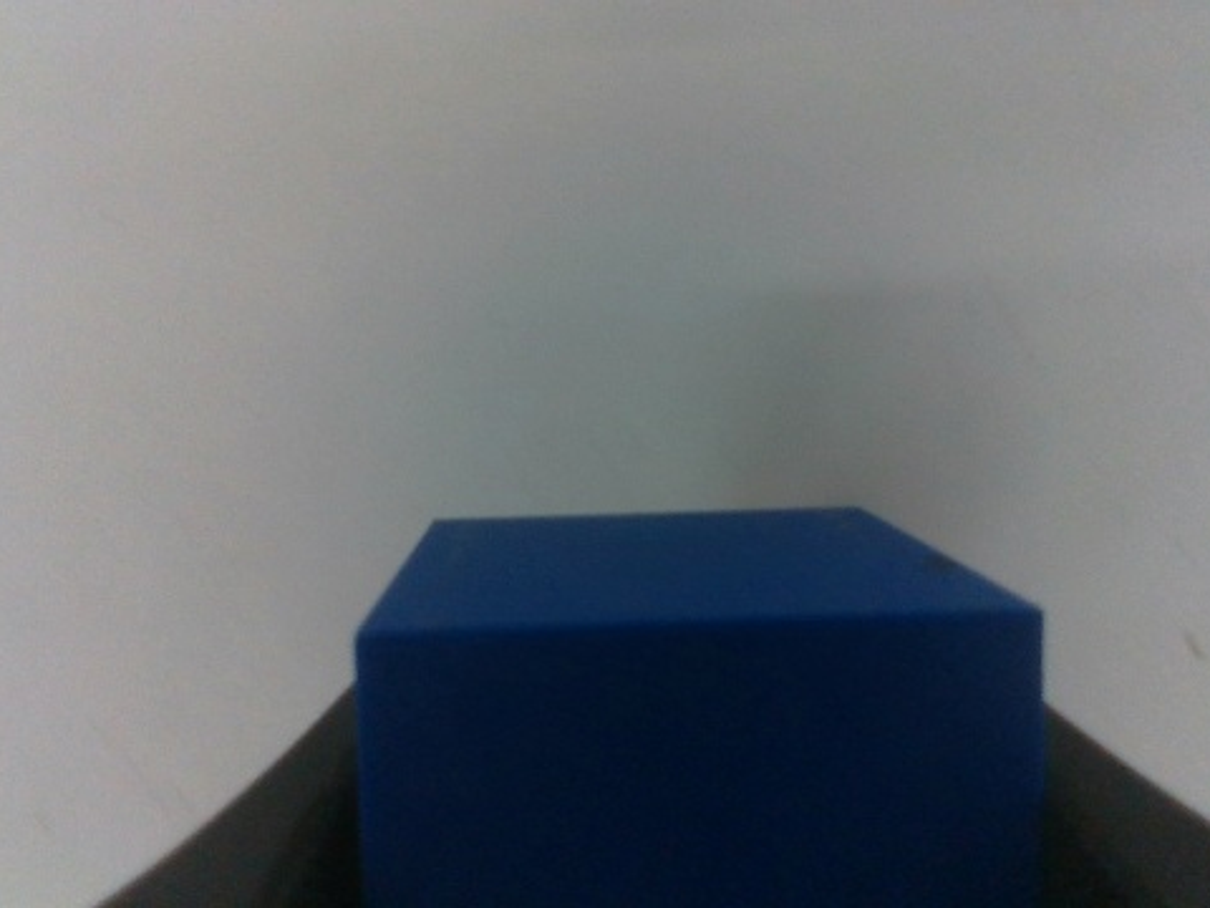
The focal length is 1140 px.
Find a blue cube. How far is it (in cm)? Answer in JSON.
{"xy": [699, 707], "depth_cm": 9.9}
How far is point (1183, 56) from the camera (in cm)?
34.6
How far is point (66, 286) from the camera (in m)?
0.31
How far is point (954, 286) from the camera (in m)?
0.33
